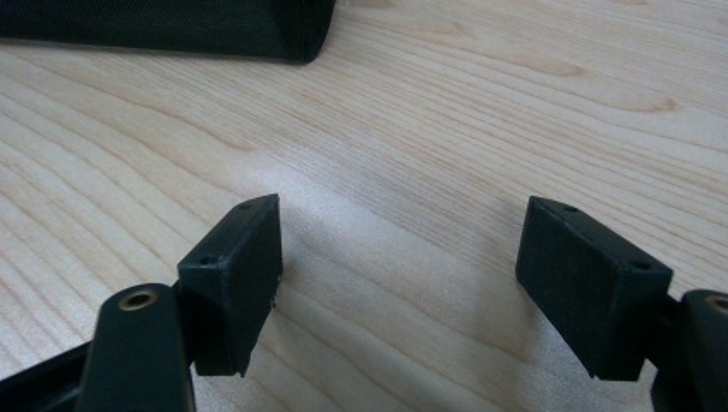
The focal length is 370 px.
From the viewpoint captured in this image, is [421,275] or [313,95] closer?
[421,275]

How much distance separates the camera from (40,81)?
143mm

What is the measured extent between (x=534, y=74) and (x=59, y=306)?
17.2cm

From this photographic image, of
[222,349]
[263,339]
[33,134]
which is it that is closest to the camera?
[222,349]

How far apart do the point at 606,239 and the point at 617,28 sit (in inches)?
5.25

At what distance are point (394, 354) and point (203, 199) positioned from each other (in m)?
0.073

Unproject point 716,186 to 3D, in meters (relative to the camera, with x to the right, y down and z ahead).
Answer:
(0.112, -0.006, 0.117)

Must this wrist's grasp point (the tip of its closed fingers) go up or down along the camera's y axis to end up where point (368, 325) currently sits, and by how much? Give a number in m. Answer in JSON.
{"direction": "down", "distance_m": 0.025}

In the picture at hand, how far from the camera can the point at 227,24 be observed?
0.443 ft

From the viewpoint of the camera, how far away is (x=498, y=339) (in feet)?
0.314

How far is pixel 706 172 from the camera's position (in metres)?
0.120

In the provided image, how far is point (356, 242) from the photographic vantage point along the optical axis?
10.9cm

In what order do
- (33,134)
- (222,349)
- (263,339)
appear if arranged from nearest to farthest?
(222,349)
(263,339)
(33,134)

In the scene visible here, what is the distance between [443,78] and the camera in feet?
0.465

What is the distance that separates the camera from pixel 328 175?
4.75 inches

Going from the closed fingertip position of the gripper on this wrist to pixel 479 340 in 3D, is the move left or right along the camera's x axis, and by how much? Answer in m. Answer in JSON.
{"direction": "right", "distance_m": 0.021}

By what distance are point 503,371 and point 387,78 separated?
0.348 feet

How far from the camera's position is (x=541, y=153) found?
124 millimetres

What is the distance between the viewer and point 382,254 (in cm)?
10.7

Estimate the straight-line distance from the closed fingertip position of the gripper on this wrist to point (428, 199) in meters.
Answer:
0.015

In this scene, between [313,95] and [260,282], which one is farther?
[313,95]

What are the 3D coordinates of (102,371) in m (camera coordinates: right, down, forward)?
(-0.031, 0.019, 0.043)

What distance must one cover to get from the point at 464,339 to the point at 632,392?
4.0 centimetres

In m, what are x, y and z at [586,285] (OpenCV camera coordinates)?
(0.041, 0.015, 0.069)

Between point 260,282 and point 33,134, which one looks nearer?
point 260,282

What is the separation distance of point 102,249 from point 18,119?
6.9cm

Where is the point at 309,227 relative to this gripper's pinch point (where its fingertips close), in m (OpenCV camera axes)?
(-0.025, 0.000, -0.001)
